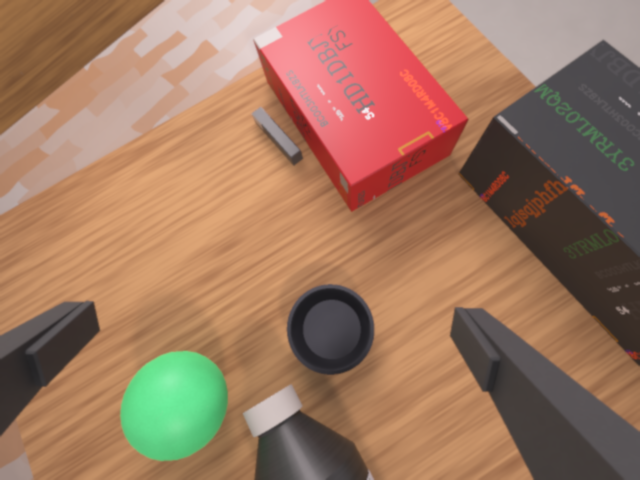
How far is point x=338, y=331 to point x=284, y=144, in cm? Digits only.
13.8
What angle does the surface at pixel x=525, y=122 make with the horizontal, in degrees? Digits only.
0
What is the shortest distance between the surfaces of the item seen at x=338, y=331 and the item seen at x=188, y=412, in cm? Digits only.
4.2
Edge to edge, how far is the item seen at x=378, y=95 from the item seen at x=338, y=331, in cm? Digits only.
5.6
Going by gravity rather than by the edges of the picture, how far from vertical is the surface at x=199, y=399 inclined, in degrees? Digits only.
40
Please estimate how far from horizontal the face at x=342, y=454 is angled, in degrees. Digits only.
65
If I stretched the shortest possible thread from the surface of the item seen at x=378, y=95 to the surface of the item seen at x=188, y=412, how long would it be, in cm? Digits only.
13.2
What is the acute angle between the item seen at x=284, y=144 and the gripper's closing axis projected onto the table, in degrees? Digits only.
51
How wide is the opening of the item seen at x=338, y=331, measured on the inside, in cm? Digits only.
4.9
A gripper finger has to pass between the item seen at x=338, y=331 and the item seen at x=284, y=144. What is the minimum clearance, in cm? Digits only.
9.7
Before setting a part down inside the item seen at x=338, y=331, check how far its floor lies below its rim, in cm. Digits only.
1.5
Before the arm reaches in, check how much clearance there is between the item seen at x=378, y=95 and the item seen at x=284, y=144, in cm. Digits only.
0.9
